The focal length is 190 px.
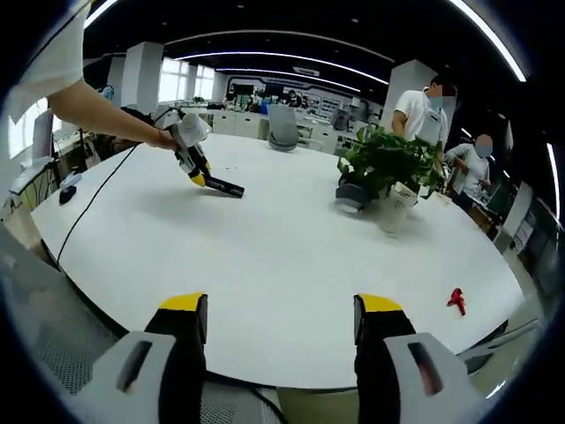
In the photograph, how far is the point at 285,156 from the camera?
89.9 cm

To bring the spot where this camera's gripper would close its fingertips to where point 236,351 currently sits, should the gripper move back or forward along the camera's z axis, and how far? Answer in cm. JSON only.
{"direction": "forward", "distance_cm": 5.7}

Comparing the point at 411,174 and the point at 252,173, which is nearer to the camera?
the point at 411,174

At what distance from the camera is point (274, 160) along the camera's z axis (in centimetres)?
81.6

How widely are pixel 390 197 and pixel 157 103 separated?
4840 mm

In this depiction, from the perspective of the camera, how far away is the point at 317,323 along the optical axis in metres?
0.238

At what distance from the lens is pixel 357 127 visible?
281.5 centimetres

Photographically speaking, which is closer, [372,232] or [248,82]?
[372,232]

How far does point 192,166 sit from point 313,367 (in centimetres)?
46.9

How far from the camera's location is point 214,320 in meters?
0.216

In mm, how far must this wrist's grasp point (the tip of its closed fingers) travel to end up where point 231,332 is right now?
153

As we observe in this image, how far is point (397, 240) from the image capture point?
45.3cm

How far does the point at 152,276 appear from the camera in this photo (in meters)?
0.244

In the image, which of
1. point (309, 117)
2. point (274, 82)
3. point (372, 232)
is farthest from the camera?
point (274, 82)

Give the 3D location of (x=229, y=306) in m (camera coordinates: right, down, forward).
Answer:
(-0.074, 0.137, 0.241)

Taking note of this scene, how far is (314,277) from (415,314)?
0.744 ft

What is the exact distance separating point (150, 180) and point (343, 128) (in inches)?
118.40

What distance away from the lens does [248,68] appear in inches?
166.21

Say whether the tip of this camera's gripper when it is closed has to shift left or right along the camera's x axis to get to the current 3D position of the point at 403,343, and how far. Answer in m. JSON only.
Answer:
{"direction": "right", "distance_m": 0.042}

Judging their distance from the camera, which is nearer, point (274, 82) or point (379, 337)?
point (379, 337)

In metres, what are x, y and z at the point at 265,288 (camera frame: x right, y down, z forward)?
(-0.025, 0.121, 0.280)

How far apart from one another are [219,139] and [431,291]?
1203mm

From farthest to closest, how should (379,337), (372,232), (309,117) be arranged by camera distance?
(309,117), (372,232), (379,337)

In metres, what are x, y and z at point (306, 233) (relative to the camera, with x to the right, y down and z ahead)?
(0.058, 0.048, 0.418)

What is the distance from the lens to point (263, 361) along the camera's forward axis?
179 millimetres

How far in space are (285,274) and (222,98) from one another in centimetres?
606.2

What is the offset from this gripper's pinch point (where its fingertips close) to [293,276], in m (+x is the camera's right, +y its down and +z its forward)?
(0.011, 0.056, 0.182)
